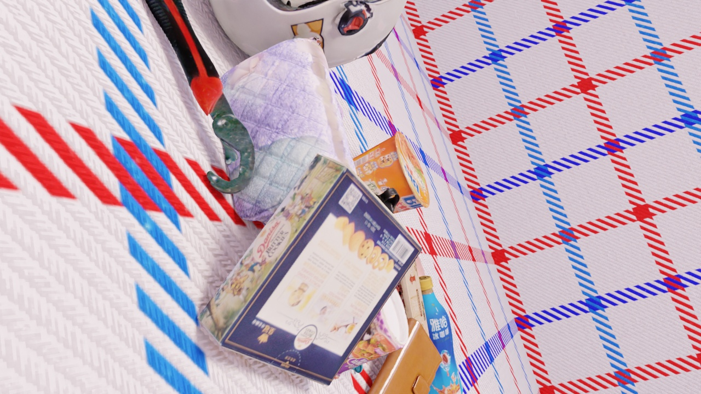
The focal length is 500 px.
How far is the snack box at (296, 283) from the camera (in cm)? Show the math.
Edge pixels: (360, 180), (234, 351)
True size: about 20.7 cm
Size in pixels = sqrt((360 - 234)^2 + (351 - 180)^2) = 212 px
Depth = focal length * true size / size in pixels = 500 * 20.7 / 212 = 48.8 cm
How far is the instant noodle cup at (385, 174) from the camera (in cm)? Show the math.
Edge pixels: (386, 140), (426, 207)
True size: about 14.7 cm
Size in pixels = sqrt((426 - 386)^2 + (207 - 140)^2) = 78 px
Depth = focal length * true size / size in pixels = 500 * 14.7 / 78 = 94.2 cm
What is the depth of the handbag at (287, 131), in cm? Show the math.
Edge pixels: (231, 68), (268, 219)
True size: about 17.5 cm
Size in pixels = sqrt((268 - 231)^2 + (219 - 68)^2) = 155 px
Depth = focal length * true size / size in pixels = 500 * 17.5 / 155 = 56.5 cm
